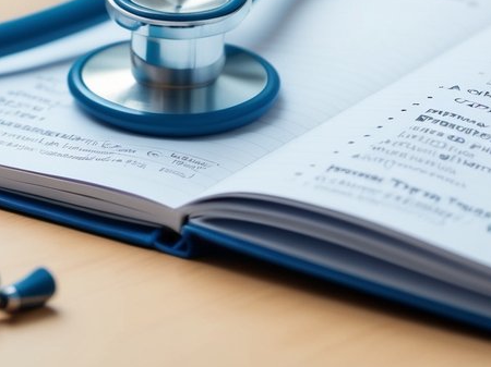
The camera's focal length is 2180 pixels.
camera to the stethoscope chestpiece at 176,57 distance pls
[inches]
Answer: ~19.7 in.
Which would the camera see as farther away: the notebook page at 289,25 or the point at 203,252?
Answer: The notebook page at 289,25.
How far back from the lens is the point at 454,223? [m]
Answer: ~0.449 m.
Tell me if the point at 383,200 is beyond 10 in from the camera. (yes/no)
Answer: Yes.
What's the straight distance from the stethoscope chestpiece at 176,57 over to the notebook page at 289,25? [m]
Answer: ~0.056 m.
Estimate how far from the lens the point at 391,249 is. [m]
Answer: ~0.449 m.
